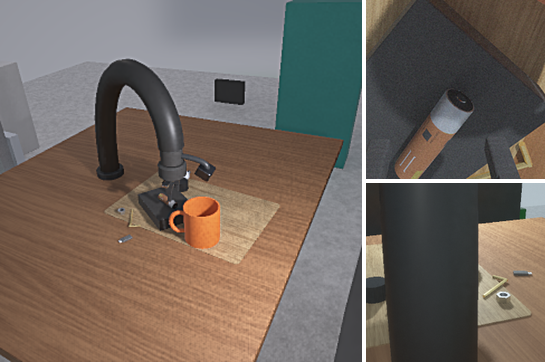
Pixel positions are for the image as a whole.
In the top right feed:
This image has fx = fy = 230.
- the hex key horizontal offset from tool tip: right: 4 centimeters
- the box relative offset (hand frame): left: 2 centimeters, then up: 1 centimeter, then forward: 3 centimeters
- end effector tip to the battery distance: 2 centimeters
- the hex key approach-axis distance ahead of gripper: 6 centimeters
